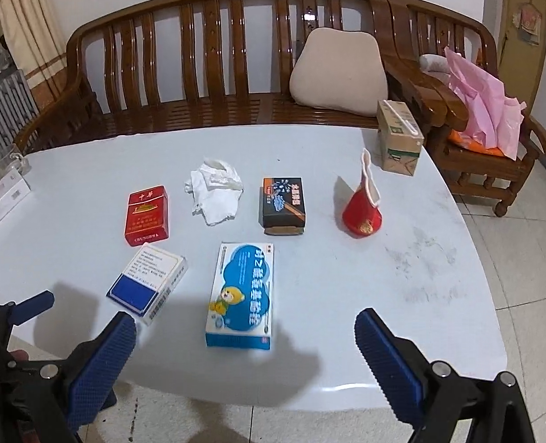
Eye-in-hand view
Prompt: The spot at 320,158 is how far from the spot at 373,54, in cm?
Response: 85.0 centimeters

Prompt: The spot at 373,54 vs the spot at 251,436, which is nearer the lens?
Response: the spot at 251,436

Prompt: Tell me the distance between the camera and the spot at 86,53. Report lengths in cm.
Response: 108.6 centimeters

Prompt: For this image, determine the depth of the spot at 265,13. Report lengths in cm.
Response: 105.3 centimeters

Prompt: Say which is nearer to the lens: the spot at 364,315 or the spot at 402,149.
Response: the spot at 364,315

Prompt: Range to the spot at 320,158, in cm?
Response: 44.4 centimeters

